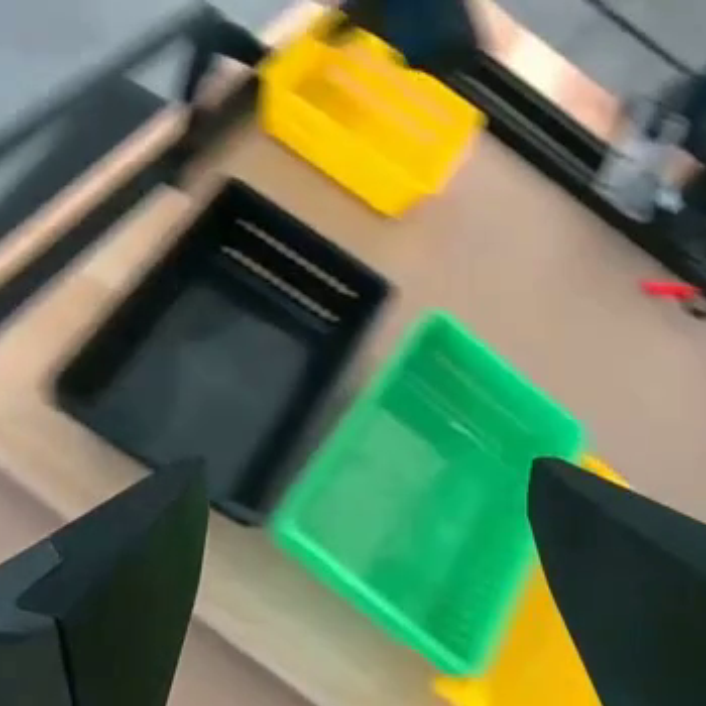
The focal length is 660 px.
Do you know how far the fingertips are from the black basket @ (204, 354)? 28.2cm.
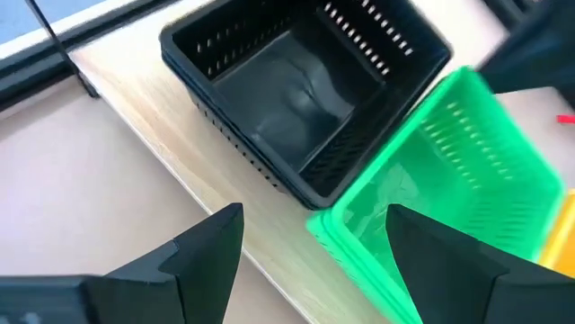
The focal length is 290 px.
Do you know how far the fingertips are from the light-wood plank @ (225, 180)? 9.8cm.
